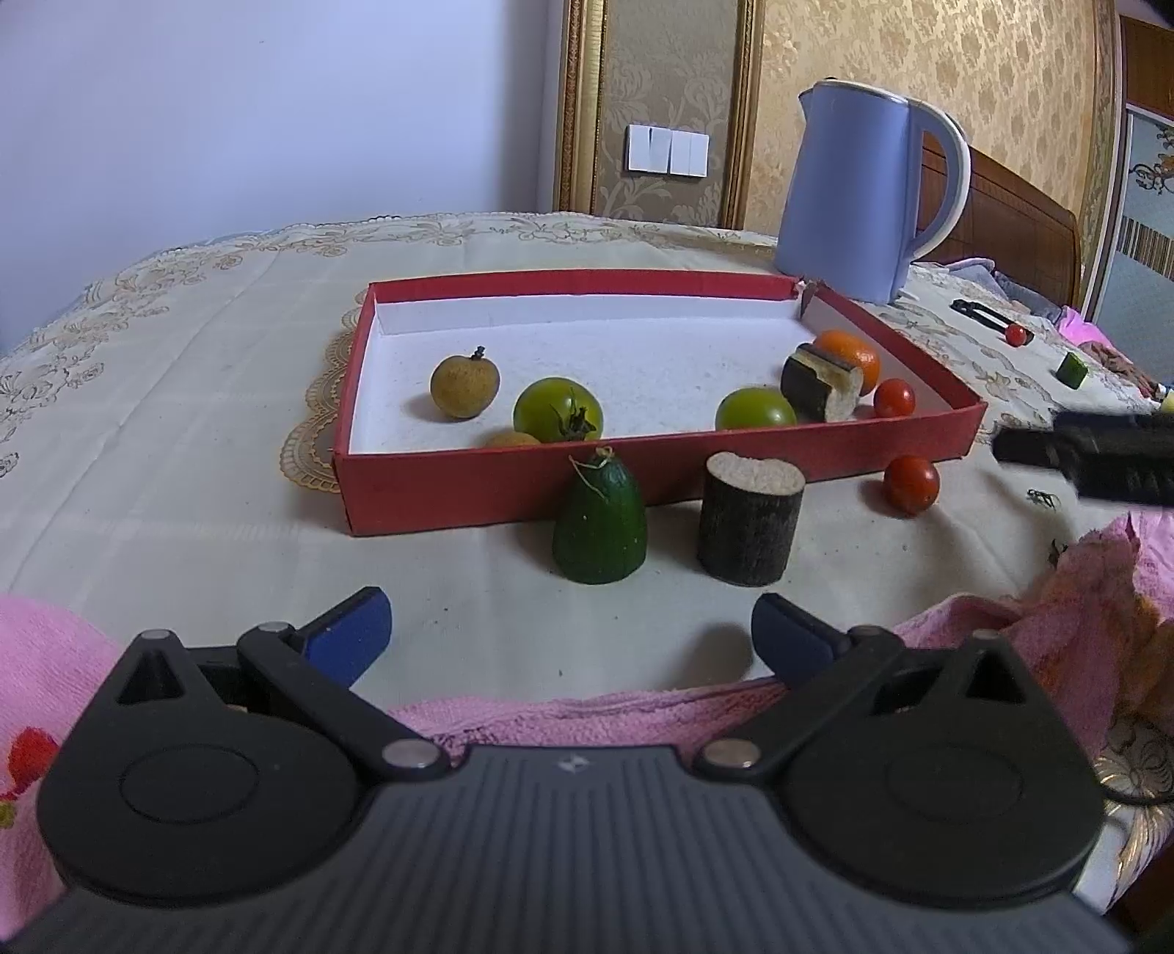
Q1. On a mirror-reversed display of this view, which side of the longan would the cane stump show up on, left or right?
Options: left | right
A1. left

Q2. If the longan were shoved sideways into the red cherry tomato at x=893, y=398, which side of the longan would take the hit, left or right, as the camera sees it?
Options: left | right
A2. right

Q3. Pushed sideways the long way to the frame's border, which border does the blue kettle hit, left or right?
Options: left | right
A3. left

